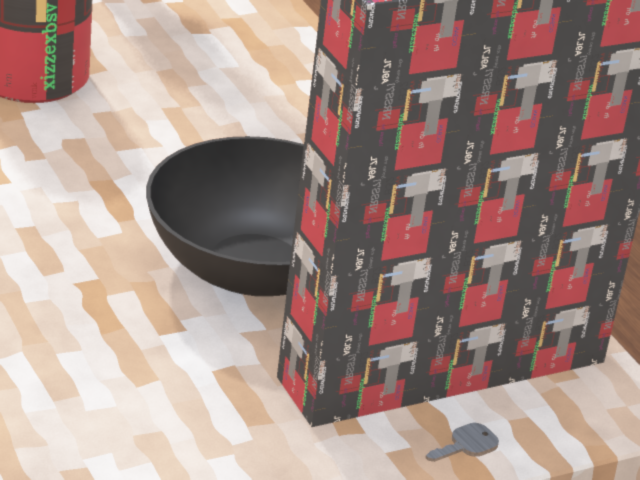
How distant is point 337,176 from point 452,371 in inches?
7.17

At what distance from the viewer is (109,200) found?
4.508 feet

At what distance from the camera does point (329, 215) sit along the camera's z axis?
43.92 inches

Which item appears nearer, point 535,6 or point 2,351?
point 535,6

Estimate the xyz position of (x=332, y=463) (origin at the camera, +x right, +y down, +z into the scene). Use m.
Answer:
(0.007, 0.133, 1.165)

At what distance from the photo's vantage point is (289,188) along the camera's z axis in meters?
1.364

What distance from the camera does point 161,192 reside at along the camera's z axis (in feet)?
4.319

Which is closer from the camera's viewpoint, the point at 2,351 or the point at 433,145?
the point at 433,145

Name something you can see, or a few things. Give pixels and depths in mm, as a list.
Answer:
- bowl [230, 210]: 1358 mm

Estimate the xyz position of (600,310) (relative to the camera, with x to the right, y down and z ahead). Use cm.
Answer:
(17.8, 4.5, 124.5)

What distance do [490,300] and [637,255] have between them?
1877 mm

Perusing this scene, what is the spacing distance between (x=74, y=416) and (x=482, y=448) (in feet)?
0.809

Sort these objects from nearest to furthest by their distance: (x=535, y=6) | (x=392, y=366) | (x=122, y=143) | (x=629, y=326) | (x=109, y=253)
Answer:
(x=535, y=6), (x=392, y=366), (x=109, y=253), (x=122, y=143), (x=629, y=326)

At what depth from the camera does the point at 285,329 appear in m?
1.201

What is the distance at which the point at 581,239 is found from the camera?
3.940 feet

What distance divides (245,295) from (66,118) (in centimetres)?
24.9

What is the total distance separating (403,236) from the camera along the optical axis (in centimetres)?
113.4

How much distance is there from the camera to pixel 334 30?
3.512ft
